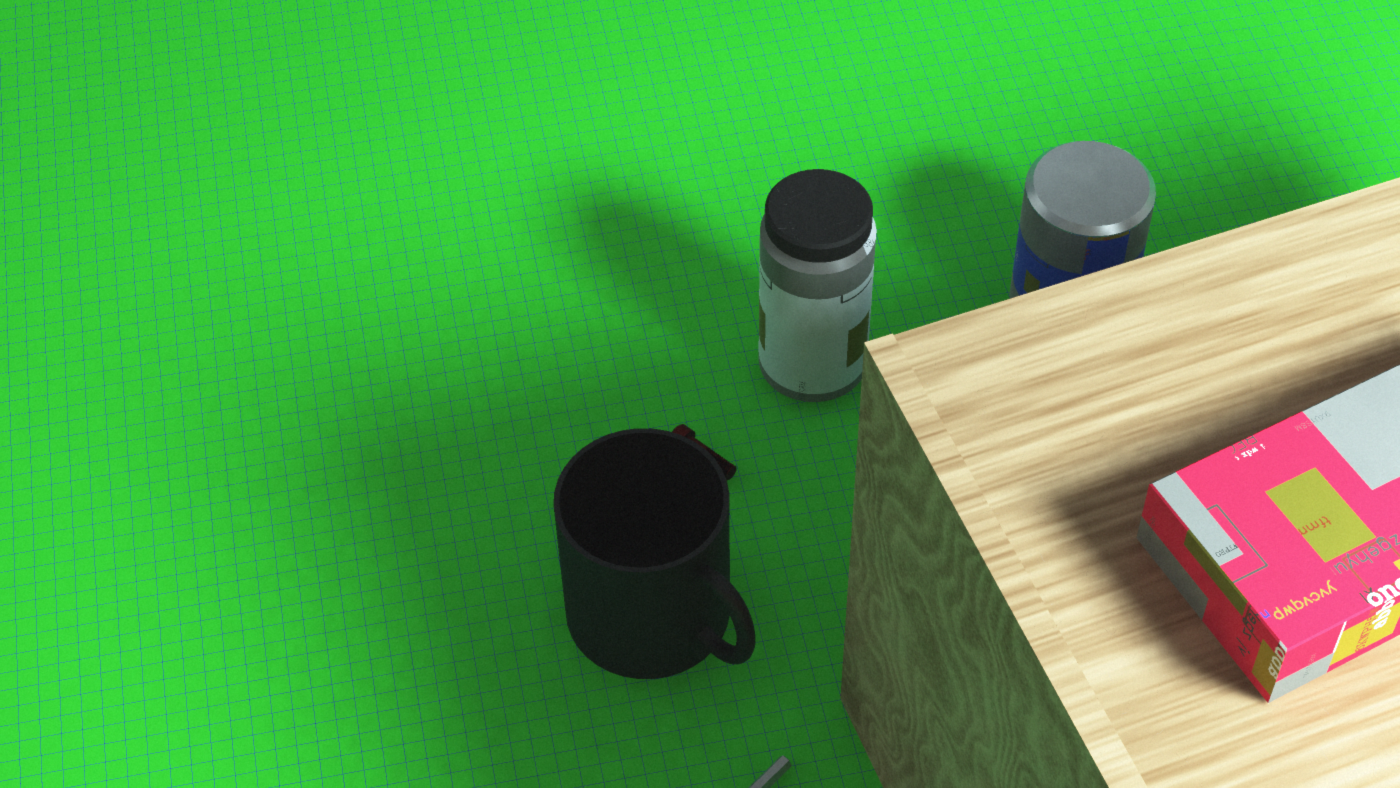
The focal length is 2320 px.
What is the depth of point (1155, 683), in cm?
89.6
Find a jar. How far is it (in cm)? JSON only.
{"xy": [815, 284], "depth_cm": 127.3}
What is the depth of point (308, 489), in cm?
133.1
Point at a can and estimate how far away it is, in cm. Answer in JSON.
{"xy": [1081, 214], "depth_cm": 130.4}
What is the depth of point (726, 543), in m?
1.205
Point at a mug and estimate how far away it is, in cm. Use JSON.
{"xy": [648, 524], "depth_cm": 128.9}
